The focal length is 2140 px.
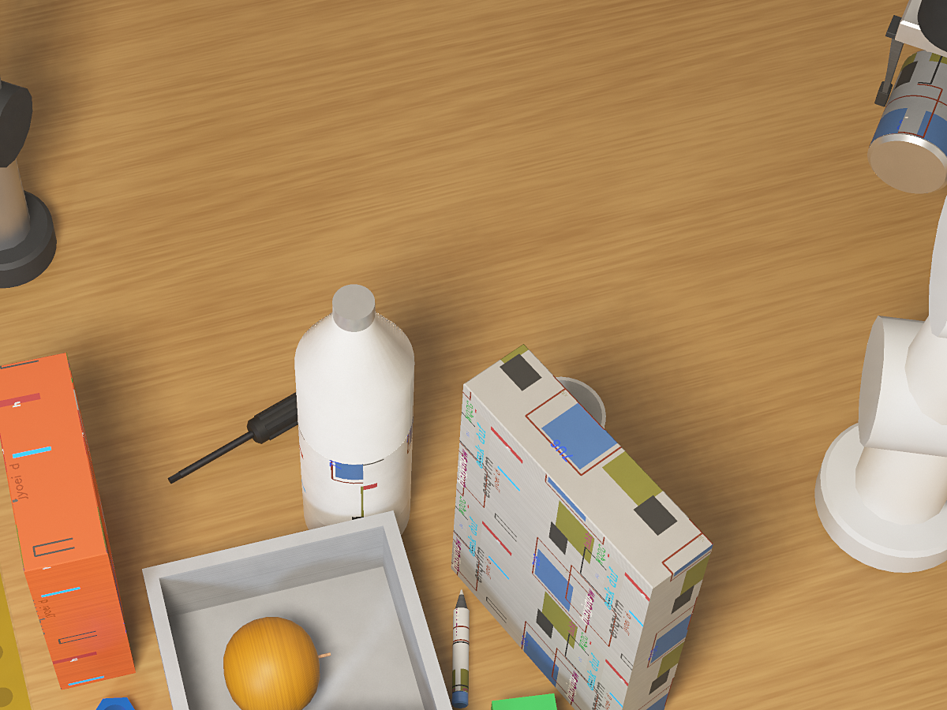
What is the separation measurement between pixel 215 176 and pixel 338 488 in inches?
16.35

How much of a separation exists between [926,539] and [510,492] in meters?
0.40

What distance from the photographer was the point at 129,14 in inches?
80.19

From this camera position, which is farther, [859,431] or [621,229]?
[621,229]

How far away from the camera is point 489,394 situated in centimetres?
149.0

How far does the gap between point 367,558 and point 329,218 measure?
354 millimetres

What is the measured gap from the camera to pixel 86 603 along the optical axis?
5.115ft

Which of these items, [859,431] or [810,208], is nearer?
[859,431]

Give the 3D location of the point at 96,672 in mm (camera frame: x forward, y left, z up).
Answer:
(1662, 293, -247)

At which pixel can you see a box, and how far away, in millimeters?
[61, 522], 1515 millimeters

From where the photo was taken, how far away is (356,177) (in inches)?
76.61

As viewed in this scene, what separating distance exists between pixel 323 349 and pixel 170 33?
60.6 centimetres

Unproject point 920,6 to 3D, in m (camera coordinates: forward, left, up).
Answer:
(1.739, -0.363, 0.283)

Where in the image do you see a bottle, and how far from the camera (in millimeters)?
(354, 413), 1548 millimeters

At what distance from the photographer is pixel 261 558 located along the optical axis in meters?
1.67

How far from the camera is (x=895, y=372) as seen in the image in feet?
5.20

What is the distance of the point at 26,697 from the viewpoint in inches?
100.20

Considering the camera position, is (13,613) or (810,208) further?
(810,208)

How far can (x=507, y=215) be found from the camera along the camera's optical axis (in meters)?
1.93
